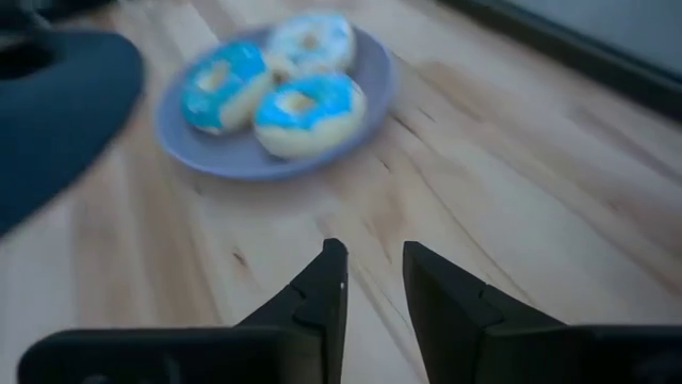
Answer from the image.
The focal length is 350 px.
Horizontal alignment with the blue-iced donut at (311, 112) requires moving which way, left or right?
left
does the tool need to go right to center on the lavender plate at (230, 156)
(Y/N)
N
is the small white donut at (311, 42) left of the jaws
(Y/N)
Y
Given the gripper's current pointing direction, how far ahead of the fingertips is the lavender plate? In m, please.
approx. 0.162 meters
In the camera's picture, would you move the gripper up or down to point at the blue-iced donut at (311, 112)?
up
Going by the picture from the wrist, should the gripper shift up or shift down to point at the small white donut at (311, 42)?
up
